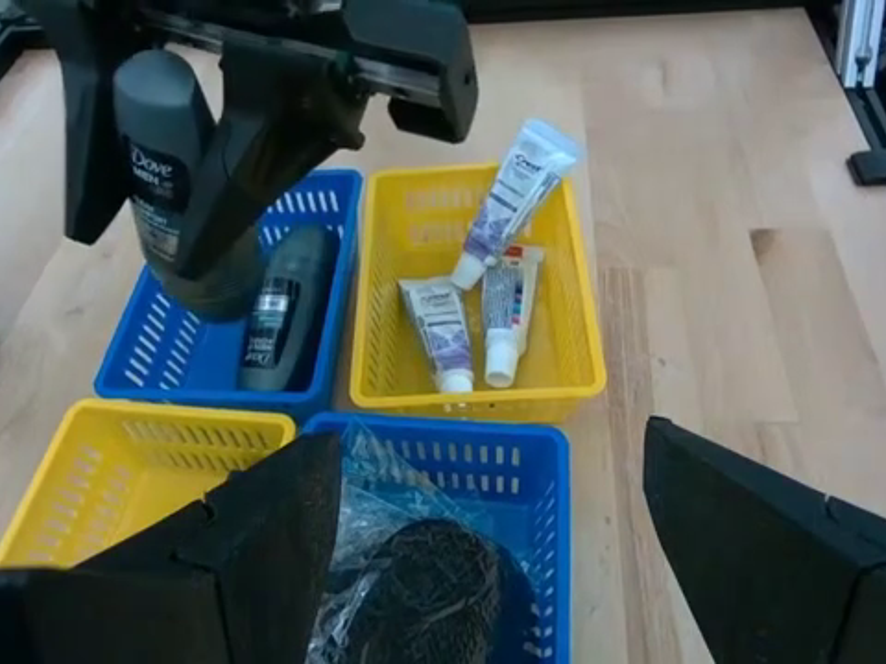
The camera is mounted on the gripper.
Operator: Euclidean distance, fingertips → the blue tray at x=189, y=340 in meters? Just the number.
Robot: 0.286
Operator: For the fingertips to meet the dark grey bottle at x=152, y=148, what sideways, vertical and forward/back shift is required in meters? Just the number. Count right and up and forward as positive.
Robot: (-0.098, 0.048, 0.097)
